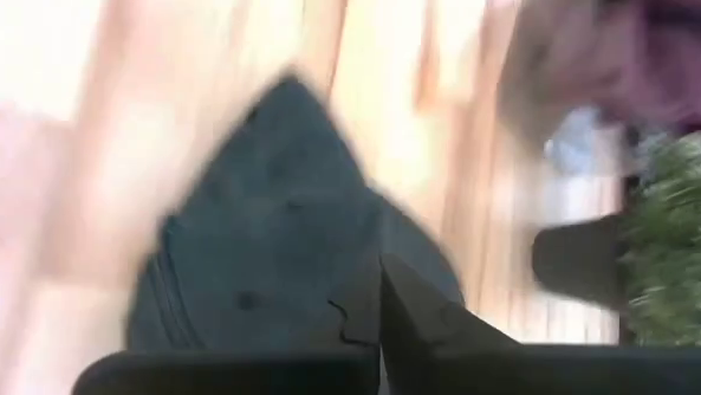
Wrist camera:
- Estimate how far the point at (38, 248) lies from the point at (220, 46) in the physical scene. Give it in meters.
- around 0.136 m
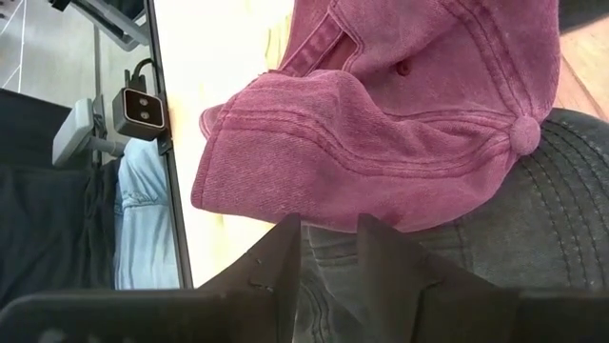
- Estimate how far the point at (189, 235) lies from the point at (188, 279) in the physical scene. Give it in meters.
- around 0.043 m
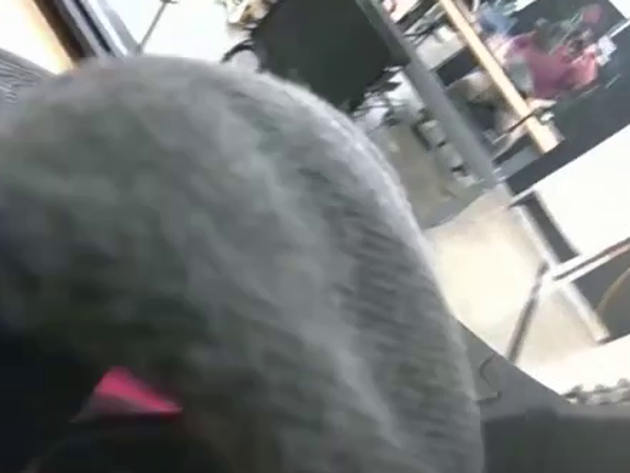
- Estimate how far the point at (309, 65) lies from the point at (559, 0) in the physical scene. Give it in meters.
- around 2.169 m
